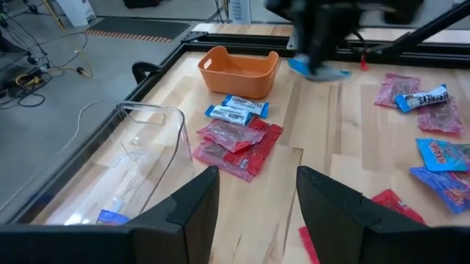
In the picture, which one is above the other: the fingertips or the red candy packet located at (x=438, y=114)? the red candy packet located at (x=438, y=114)
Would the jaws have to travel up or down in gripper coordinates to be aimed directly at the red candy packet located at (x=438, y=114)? down
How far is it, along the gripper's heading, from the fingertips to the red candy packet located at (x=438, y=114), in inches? 11.5 in
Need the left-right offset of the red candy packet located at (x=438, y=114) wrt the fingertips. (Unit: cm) right 33.2 cm
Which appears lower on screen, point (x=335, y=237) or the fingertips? point (x=335, y=237)
